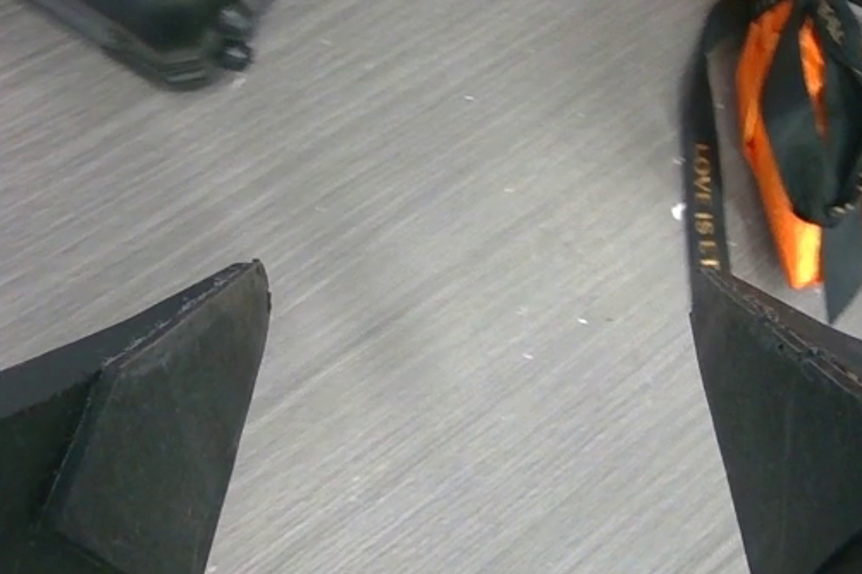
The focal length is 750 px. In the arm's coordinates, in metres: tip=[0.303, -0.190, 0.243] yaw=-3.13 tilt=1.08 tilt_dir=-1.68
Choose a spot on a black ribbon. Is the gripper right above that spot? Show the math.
Black ribbon: at (826, 150)
Spot straight below the gripper: (379, 313)
Gap right in the image ≈ 0.216 m
Gap up in the image ≈ 0.080 m
Image right, in the arm's axes = (cos(yaw), sin(yaw)) = (cos(-3.13), sin(-3.13)) = (-1.000, -0.012)
Image up, in the arm's axes = (-sin(yaw), cos(yaw)) = (0.012, -1.000)
Move = gap right * image right + gap up * image up = 0.216 * (-1.000, -0.012) + 0.080 * (0.012, -1.000) = (-0.215, -0.083) m
Goal = tip + move = (0.303, -0.190) + (-0.215, -0.083) = (0.088, -0.273) m
Length of the move = sqrt((-0.215)^2 + (-0.083)^2) = 0.230 m
Lined up (within 0.02 m)? 0.230 >= 0.02, so no
